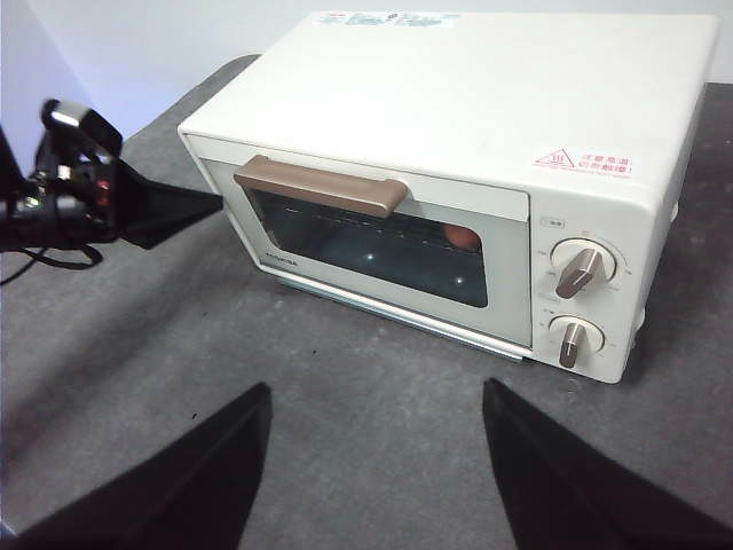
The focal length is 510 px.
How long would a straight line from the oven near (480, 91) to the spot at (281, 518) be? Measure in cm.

About 34.8 cm apart.

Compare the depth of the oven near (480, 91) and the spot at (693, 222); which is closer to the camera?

That's the oven near (480, 91).

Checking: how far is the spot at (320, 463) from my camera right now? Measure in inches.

Depth: 16.5 in.

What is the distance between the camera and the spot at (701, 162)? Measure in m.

That's 0.552 m.

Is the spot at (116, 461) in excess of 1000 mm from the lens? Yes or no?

No

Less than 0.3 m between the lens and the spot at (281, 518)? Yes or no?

No

